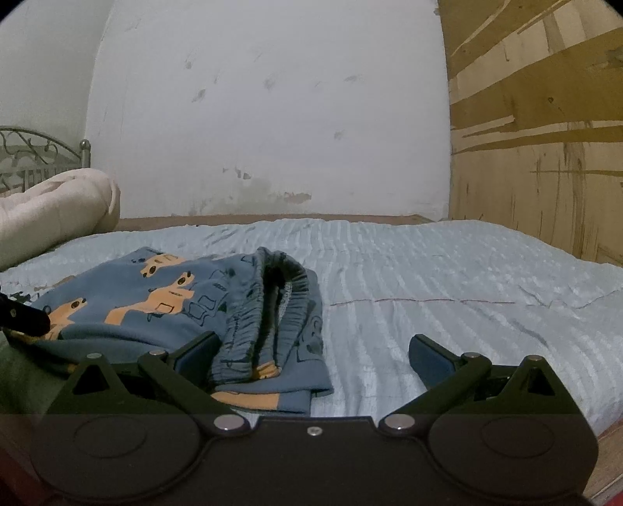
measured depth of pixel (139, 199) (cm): 154.7
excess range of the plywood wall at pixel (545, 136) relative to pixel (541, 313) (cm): 39.8
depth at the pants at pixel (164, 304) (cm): 18.7
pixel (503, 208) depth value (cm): 89.9
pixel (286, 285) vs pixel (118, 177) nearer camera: pixel (286, 285)
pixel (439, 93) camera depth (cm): 128.5
